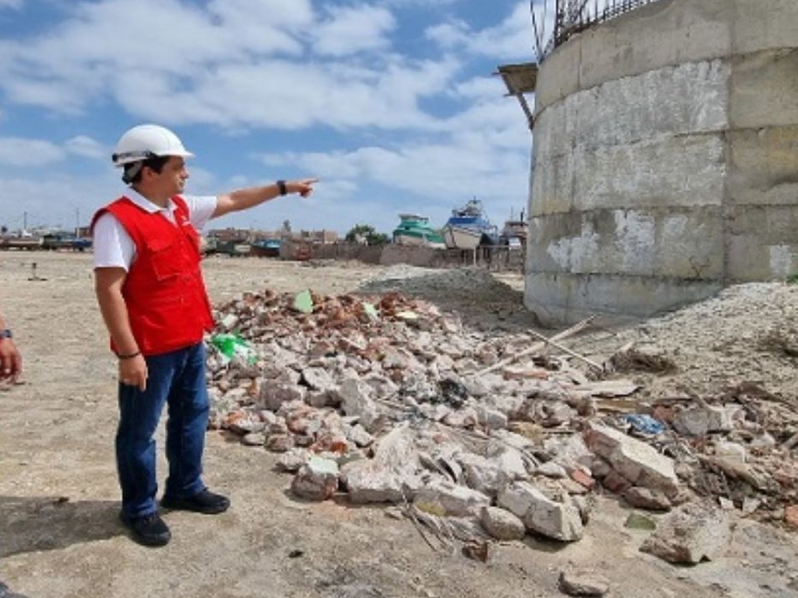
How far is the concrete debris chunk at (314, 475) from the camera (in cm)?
365.6
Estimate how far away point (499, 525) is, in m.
3.23
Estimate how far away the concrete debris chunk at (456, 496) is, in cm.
343.0
